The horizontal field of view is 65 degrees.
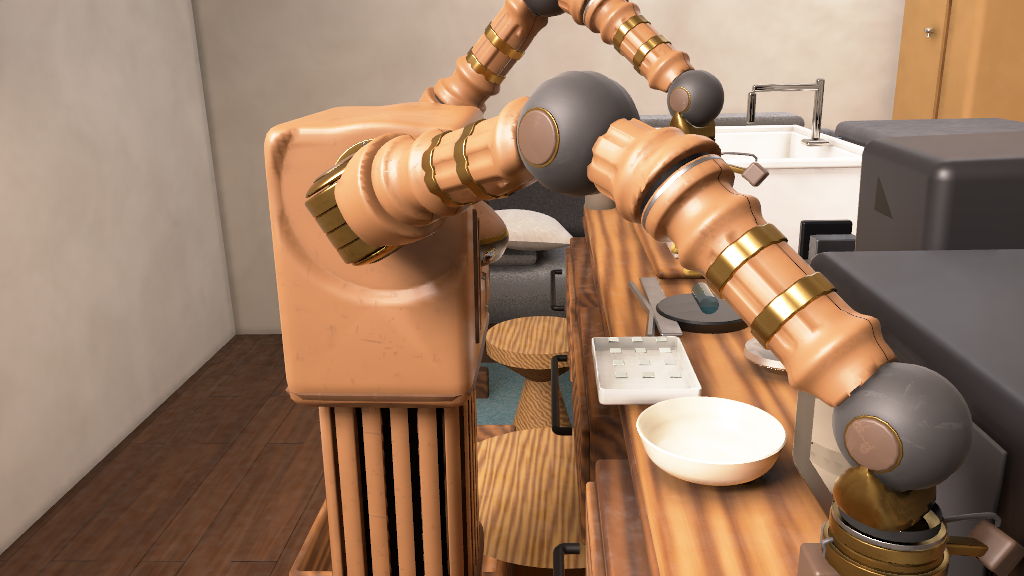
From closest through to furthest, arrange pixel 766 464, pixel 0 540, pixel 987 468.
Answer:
pixel 987 468
pixel 766 464
pixel 0 540

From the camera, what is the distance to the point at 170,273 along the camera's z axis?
3.346 metres

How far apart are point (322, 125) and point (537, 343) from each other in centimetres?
169.2

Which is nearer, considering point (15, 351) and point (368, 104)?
point (15, 351)

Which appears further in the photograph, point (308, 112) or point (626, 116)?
point (308, 112)

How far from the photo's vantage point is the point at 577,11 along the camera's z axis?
1104mm

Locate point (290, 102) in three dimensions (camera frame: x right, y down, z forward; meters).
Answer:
(-1.019, -0.853, 3.683)

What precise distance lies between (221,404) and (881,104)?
10.243 ft

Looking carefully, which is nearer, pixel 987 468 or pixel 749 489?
pixel 987 468

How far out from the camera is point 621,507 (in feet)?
3.561

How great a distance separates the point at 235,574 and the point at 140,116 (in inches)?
73.05

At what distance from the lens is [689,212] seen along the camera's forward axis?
1.685 ft

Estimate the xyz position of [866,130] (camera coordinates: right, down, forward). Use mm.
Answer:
(1086, -482, 2453)

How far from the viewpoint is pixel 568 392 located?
3204mm

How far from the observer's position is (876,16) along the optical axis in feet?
11.381

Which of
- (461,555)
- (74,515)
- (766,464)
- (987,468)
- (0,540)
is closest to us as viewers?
(987,468)

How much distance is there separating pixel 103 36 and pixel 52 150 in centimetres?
54.9

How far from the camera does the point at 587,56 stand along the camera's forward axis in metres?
3.568

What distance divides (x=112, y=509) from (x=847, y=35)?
3403mm

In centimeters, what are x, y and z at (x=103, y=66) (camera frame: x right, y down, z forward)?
(-145.9, -79.1, 286.0)

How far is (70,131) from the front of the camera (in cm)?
265.8

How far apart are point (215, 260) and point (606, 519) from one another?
10.390ft

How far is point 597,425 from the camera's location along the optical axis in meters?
1.349
